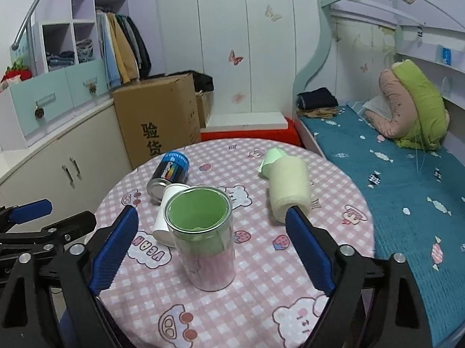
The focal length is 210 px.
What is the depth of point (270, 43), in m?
1.485
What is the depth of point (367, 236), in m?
0.249
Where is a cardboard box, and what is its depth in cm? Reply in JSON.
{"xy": [157, 112], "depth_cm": 113.8}
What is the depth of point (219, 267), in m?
0.204
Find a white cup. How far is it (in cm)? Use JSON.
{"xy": [160, 233], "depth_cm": 28.4}
